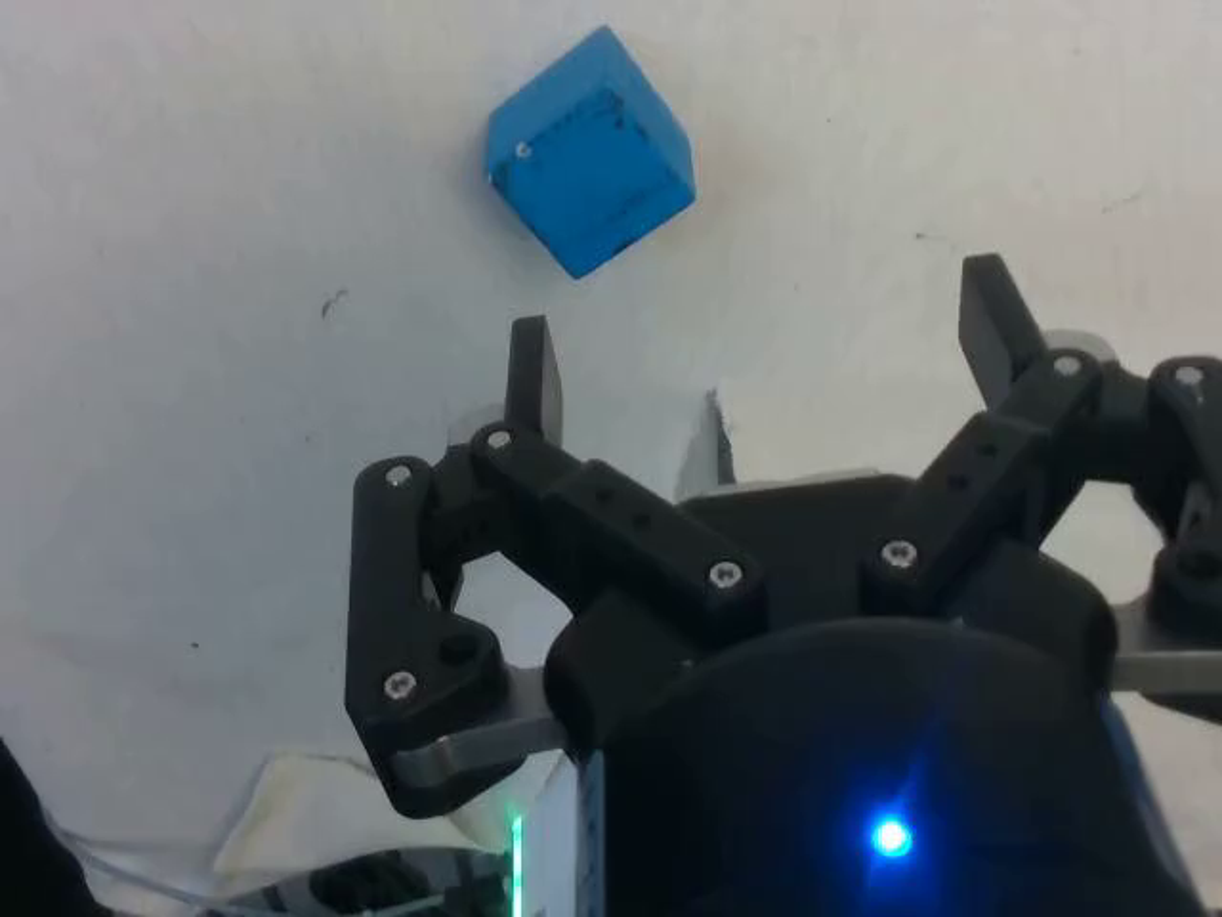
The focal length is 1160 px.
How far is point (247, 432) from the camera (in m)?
0.491
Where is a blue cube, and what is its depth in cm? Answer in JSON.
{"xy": [589, 151], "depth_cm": 36.0}
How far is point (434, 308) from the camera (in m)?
0.454
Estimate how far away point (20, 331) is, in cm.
45.7
